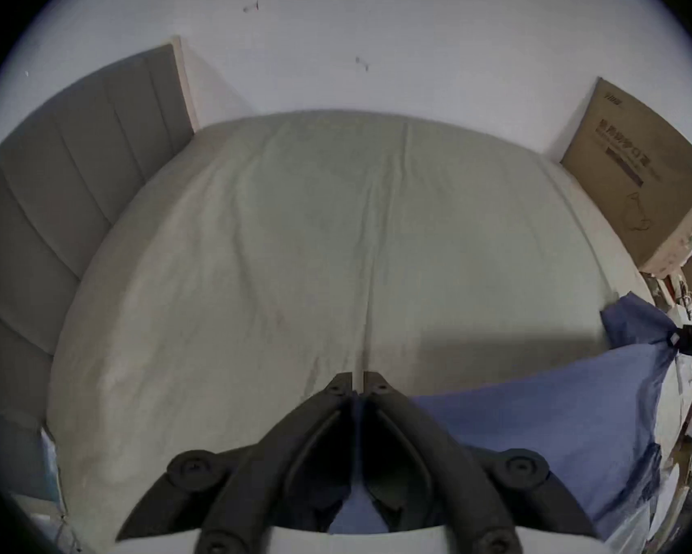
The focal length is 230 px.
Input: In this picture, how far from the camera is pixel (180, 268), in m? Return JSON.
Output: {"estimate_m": 0.269}
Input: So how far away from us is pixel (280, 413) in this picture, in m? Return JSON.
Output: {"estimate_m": 0.183}
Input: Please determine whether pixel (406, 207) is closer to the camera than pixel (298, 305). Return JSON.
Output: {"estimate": false}
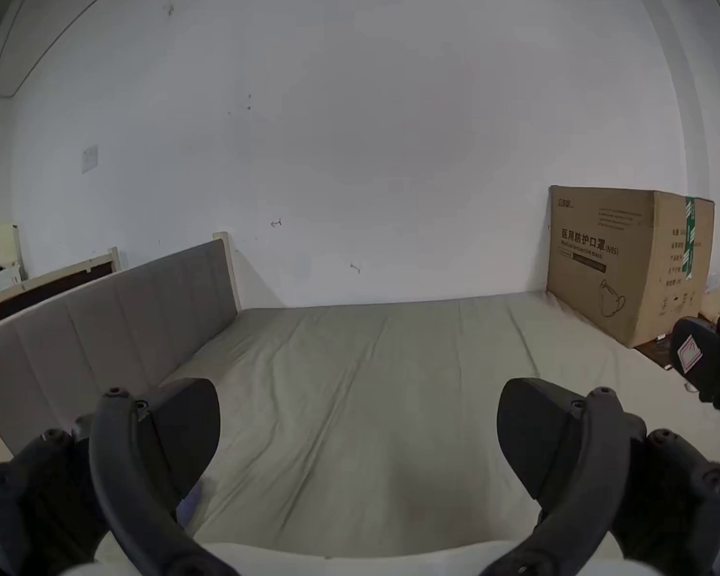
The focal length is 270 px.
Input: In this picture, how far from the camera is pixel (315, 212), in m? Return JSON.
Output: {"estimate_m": 1.104}
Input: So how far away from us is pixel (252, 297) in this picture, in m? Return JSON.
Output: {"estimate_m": 1.251}
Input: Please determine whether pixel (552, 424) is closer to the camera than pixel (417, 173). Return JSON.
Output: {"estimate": true}
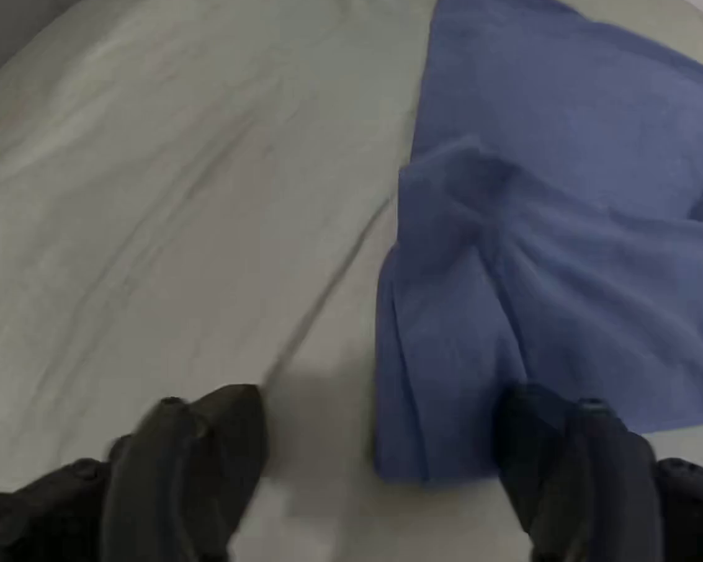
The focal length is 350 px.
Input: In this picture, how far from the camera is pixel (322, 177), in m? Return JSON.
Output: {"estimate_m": 0.147}
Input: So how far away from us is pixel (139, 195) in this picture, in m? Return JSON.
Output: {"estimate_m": 0.145}
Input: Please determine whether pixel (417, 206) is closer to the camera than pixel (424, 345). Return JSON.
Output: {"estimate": false}
